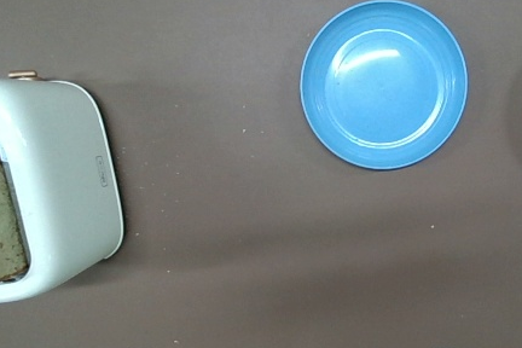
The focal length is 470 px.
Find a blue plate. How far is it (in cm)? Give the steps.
Position in the image: (383, 73)
Edge pixels: (384, 0), (384, 168)
Apparent size = 168 - 0 = 168 px
Real size ≈ 19.9 cm
Depth = focal length × real size / apparent size = 470 × 19.9 / 168 = 55.7 cm
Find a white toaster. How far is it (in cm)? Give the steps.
Position in the image: (42, 125)
Edge pixels: (17, 78), (38, 292)
Apparent size = √((38 - 17)² + (292 - 78)²) = 215 px
Real size ≈ 21.7 cm
Depth = focal length × real size / apparent size = 470 × 21.7 / 215 = 47.4 cm
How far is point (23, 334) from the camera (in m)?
0.643
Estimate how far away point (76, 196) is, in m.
0.501
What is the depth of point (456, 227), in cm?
60.5
